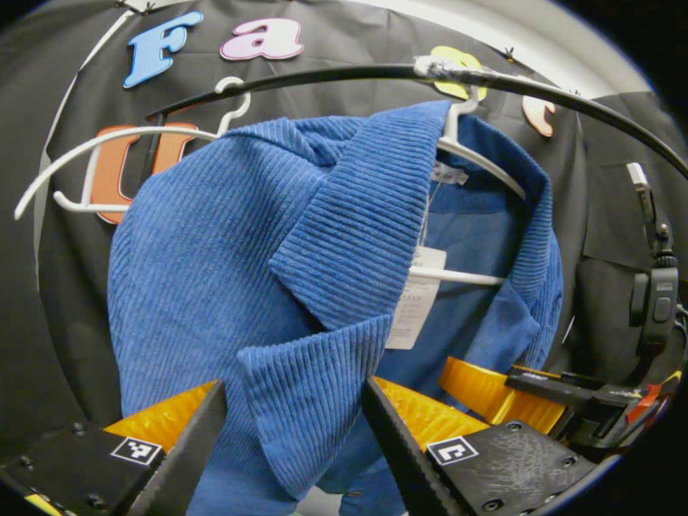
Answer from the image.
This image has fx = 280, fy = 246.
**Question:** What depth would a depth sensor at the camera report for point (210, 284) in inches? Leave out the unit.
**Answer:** 4.8

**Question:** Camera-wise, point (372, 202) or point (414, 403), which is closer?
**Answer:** point (414, 403)

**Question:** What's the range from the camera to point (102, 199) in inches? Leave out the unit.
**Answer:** 17.7

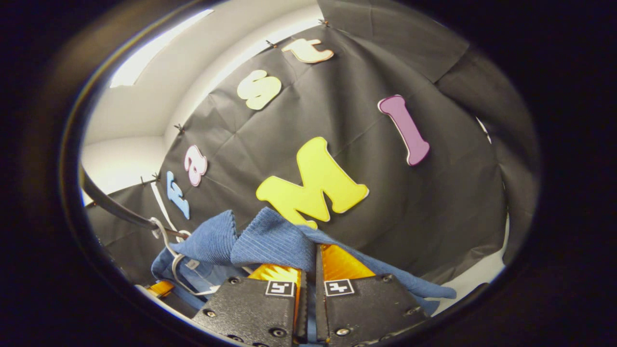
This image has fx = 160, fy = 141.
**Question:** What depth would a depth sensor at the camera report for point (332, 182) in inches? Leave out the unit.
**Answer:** 20.4

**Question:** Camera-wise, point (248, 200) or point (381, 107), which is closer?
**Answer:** point (381, 107)

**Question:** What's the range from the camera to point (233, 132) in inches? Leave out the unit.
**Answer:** 24.0

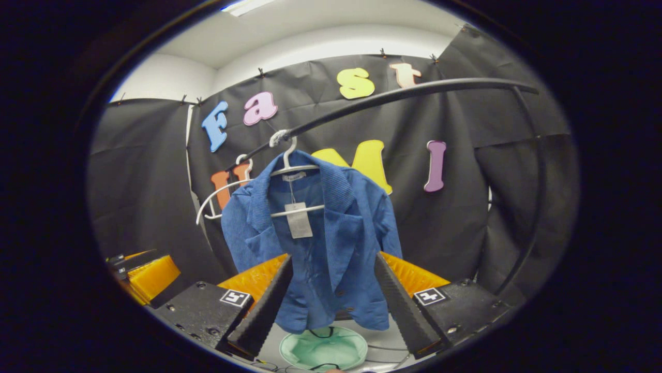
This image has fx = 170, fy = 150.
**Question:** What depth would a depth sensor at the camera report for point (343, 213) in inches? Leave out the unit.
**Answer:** 12.6

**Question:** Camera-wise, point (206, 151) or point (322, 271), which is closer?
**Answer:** point (322, 271)

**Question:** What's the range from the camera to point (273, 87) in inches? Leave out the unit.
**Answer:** 28.9

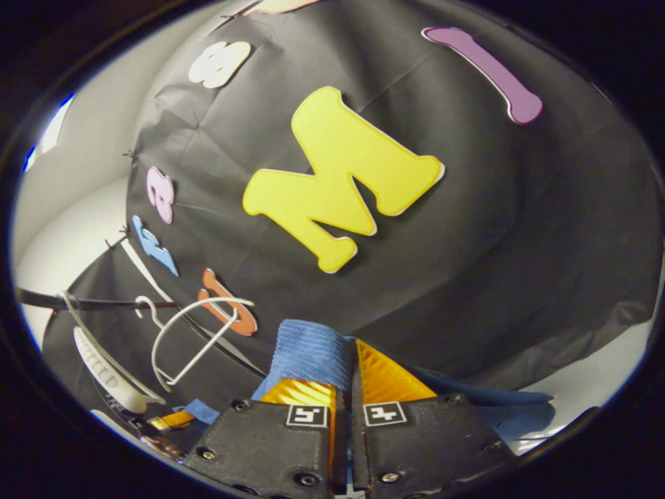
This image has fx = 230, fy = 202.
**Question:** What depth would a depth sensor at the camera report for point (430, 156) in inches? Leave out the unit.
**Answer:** 12.2

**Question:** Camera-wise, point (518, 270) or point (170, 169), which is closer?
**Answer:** point (518, 270)

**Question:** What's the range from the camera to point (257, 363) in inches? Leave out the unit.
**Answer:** 34.2

